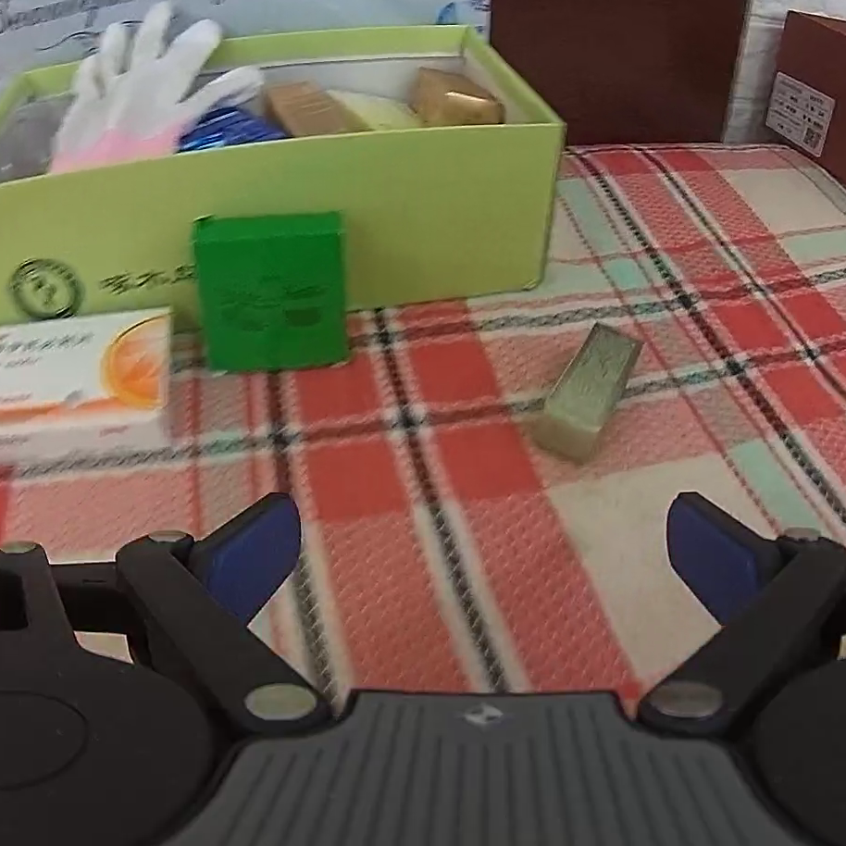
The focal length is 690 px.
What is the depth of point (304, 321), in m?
0.269
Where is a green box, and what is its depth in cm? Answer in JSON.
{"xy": [270, 292], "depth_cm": 25.9}
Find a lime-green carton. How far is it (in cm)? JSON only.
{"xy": [437, 208], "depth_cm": 28.5}
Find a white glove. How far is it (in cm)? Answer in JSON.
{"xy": [150, 88], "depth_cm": 29.4}
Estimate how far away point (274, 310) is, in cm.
26.3
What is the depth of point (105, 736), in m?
0.049
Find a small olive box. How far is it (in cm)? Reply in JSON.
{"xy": [585, 398], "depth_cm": 25.4}
